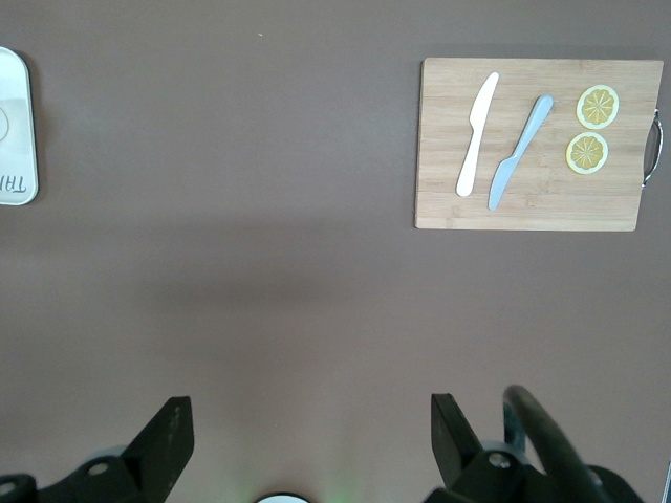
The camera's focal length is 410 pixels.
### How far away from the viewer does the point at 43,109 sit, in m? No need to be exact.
0.59 meters.

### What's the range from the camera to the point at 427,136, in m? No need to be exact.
0.58 meters.

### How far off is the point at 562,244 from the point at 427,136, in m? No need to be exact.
0.27 meters.

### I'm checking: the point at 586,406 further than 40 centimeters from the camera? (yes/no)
Yes.

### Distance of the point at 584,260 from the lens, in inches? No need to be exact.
24 inches.

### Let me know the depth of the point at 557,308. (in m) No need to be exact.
0.63 meters.

